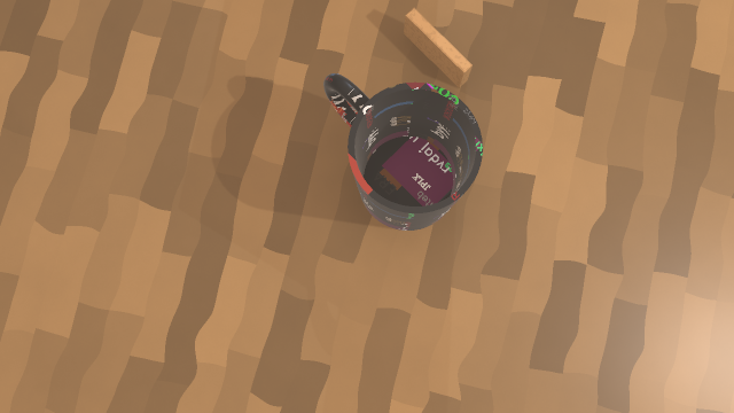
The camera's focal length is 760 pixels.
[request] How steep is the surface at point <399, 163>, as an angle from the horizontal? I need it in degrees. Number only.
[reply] 0
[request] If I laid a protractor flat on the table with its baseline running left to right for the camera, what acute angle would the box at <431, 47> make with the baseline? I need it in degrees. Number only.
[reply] 47
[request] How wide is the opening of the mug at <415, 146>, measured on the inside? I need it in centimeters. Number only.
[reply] 7
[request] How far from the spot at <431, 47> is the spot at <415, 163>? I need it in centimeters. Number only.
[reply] 8
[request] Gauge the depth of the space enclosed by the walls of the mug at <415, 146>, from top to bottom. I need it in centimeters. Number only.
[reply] 8
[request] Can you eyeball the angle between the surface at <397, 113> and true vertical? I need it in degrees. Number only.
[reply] 3
